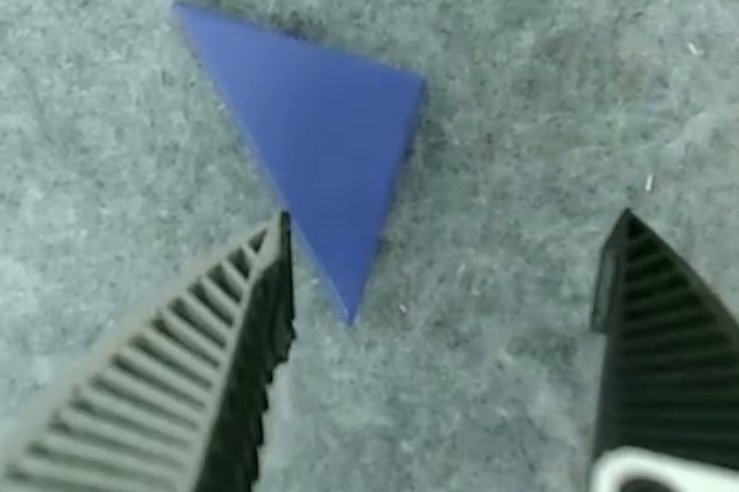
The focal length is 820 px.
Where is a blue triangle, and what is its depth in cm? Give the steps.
Pixel: (316, 131)
Opposite edges: (262, 164), (419, 76)
Size in pixels = sqrt((419 - 262)^2 + (164 - 76)^2) = 180 px
Actual size ≈ 3.3 cm
Distance from the camera = focal length * actual size / size in pixels = 820 * 3.3 / 180 = 15.0 cm
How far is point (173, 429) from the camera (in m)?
0.084
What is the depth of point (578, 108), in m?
0.165
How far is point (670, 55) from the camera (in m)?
0.168
